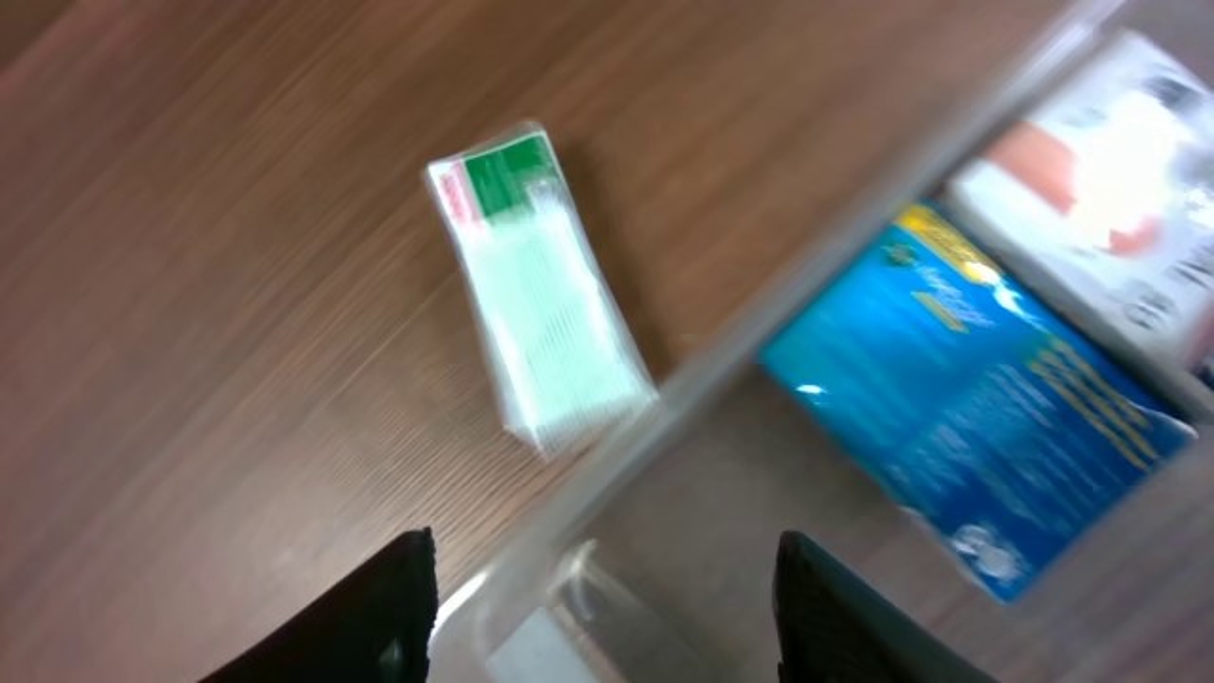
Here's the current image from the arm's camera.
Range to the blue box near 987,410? ~19.9 cm
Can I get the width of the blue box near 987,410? ~11.0 cm
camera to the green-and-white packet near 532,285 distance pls ~24.3 cm
